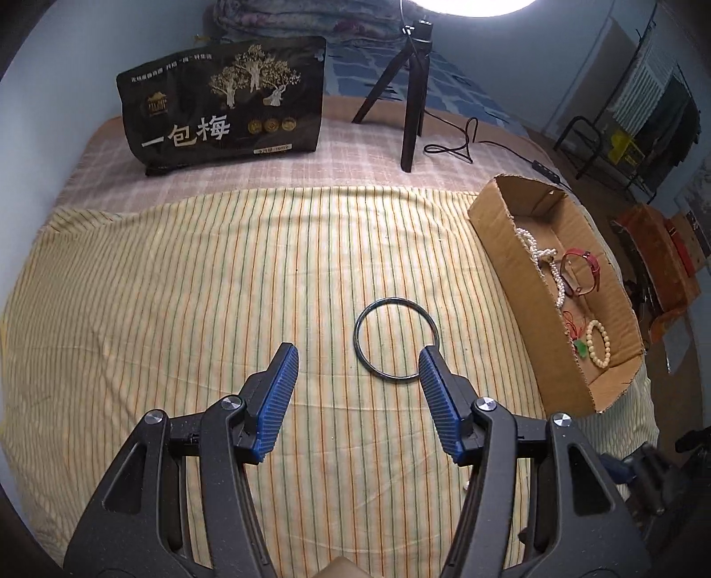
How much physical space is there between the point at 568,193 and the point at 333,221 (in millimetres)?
506

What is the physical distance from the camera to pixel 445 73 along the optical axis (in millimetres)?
758

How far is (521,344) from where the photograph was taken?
0.229 metres

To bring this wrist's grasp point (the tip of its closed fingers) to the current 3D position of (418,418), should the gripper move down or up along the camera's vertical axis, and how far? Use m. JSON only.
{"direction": "down", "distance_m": 0.069}

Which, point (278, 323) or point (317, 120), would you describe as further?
point (317, 120)

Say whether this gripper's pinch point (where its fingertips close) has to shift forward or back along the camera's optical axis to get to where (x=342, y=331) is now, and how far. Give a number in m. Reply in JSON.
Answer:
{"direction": "forward", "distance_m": 0.079}

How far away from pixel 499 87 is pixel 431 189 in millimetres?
1781

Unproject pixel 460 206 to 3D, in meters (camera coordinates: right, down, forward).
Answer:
(0.127, -0.090, 0.309)

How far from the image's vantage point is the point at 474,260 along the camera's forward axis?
0.268 metres

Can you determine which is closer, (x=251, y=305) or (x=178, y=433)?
(x=178, y=433)

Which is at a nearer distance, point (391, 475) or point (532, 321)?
point (391, 475)

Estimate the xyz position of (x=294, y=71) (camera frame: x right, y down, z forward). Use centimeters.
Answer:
(-6.5, -22.2, 22.3)

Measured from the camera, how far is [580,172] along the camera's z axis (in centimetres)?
126.3

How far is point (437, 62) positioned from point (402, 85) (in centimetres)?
56.7

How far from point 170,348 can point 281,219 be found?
15.3cm

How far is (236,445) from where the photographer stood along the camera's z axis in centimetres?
6.2

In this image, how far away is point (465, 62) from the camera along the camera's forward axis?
1.178 metres

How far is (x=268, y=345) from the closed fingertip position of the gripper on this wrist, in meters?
0.092

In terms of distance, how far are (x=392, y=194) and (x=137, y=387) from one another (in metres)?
0.306

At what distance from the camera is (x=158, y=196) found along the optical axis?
24.2cm

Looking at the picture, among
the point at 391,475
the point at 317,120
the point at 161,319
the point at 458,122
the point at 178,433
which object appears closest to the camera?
the point at 178,433

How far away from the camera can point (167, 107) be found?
0.658ft

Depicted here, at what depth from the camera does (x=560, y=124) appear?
1460mm

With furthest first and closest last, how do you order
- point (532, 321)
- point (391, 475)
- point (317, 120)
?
point (317, 120) → point (532, 321) → point (391, 475)

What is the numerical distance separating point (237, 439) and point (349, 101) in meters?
0.499

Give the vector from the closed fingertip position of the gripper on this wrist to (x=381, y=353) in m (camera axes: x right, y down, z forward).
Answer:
(0.020, 0.021, 0.075)

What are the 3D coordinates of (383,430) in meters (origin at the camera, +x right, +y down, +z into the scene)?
(0.020, 0.108, 0.177)
